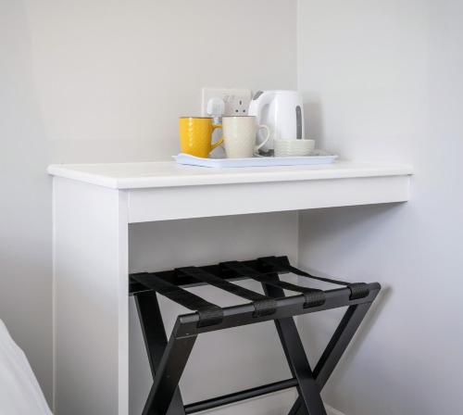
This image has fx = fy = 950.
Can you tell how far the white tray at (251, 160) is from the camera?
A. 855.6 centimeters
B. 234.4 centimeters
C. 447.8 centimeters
B.
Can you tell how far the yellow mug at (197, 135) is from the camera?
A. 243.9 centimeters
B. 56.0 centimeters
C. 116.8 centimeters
A.
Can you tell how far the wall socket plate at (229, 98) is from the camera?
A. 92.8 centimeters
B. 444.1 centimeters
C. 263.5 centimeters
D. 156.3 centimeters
C.
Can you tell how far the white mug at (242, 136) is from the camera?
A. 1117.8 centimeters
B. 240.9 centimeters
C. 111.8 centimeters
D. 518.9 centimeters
B.
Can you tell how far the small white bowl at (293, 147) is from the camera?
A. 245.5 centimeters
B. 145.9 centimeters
A.
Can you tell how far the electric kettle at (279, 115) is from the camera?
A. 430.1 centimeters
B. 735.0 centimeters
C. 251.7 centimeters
C.
